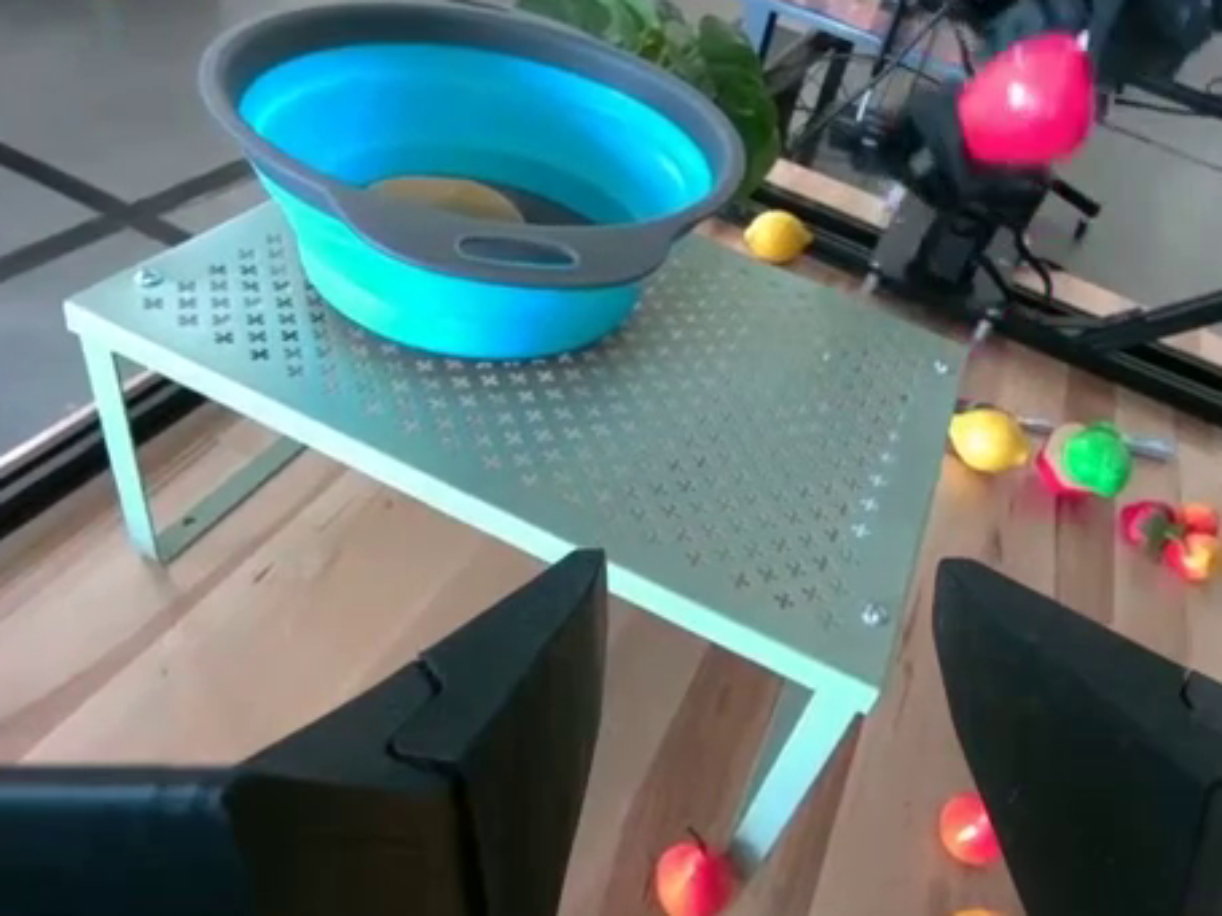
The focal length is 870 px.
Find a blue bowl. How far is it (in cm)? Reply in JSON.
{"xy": [366, 95], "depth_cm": 37.9}
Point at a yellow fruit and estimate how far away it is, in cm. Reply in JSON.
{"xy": [777, 235], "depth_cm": 74.5}
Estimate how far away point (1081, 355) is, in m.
0.760
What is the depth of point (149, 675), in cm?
37.6
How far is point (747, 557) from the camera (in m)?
0.300
